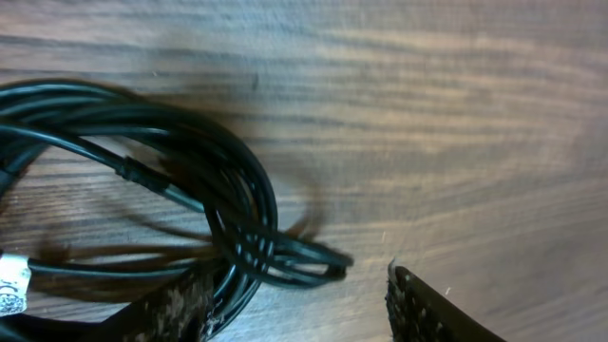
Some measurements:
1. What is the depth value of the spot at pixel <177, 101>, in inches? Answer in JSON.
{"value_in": 4.7}
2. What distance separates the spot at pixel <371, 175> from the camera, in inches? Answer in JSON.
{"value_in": 5.9}
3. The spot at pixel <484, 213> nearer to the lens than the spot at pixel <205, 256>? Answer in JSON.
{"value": false}
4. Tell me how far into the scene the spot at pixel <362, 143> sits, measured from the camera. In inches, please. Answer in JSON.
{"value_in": 5.7}
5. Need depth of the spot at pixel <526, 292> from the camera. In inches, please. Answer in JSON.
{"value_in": 8.1}
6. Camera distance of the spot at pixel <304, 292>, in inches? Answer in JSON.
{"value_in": 6.2}
